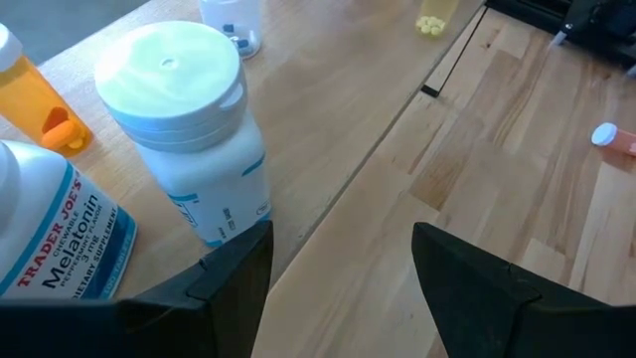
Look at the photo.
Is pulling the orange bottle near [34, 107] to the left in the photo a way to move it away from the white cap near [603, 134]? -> Yes
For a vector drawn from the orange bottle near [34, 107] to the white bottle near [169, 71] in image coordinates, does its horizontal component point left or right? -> Right
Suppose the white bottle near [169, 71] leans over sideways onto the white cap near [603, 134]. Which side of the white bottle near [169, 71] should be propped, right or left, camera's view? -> Right
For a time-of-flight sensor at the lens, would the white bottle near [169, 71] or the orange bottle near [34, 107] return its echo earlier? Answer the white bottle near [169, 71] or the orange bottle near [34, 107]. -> The white bottle
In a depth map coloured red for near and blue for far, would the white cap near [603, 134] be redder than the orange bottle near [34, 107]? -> No
